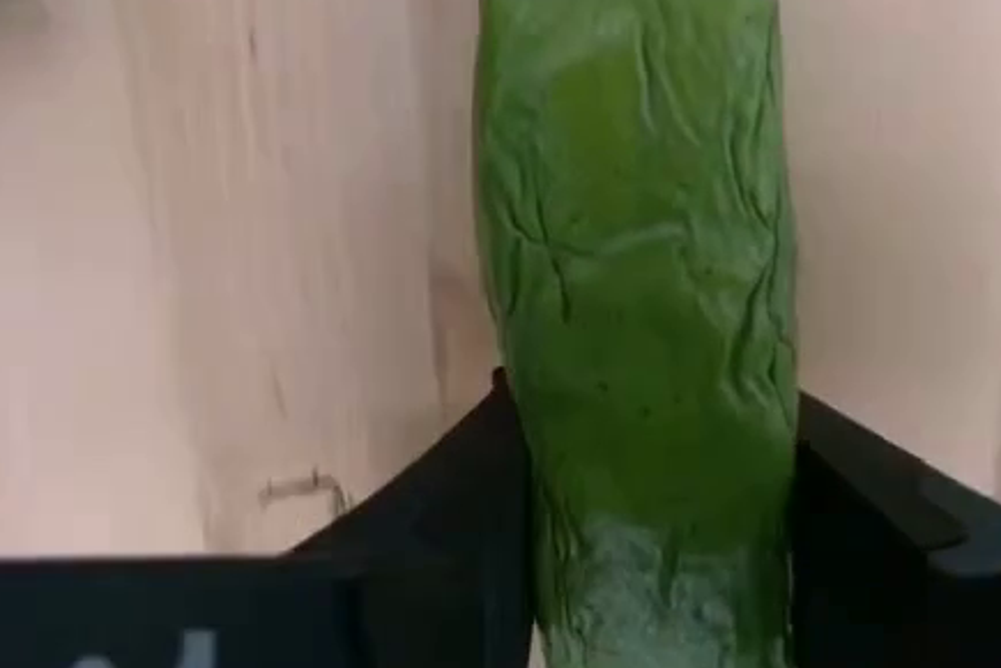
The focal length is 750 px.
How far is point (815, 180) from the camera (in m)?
0.112
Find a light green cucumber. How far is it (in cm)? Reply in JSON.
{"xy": [636, 196], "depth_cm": 7.6}
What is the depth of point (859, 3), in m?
0.105
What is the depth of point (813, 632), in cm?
8.1
